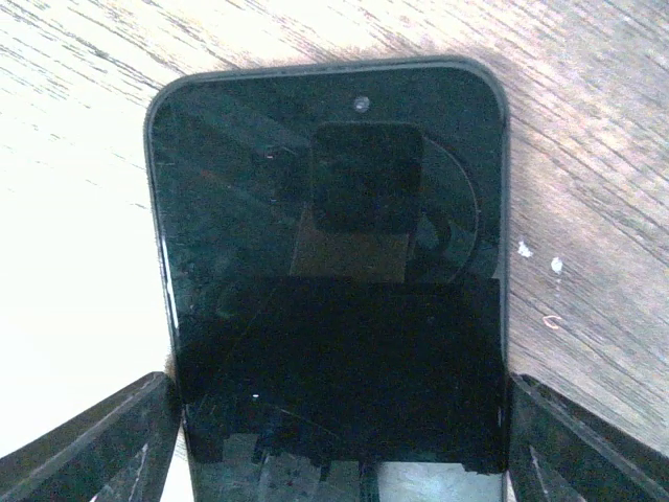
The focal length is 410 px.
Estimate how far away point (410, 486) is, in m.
0.095
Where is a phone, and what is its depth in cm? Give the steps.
Position in the image: (330, 196)
Edge pixels: (164, 282), (506, 278)
Span in the image = √((506 - 164)² + (282 - 278)²) = 342 px
Physical span ≈ 7.4 cm
Depth = focal length × physical span / span in the image = 410 × 7.4 / 342 = 8.9 cm
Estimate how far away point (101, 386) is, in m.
0.096
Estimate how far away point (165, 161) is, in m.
0.085
